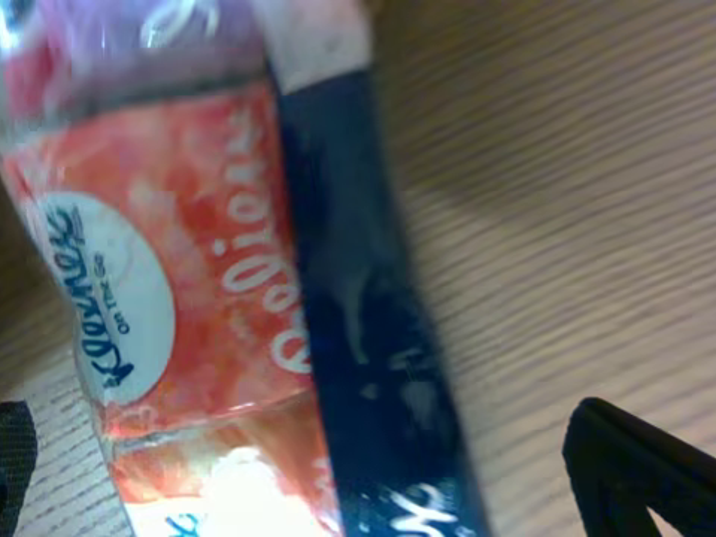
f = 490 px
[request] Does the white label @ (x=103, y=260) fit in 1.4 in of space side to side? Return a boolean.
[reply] True
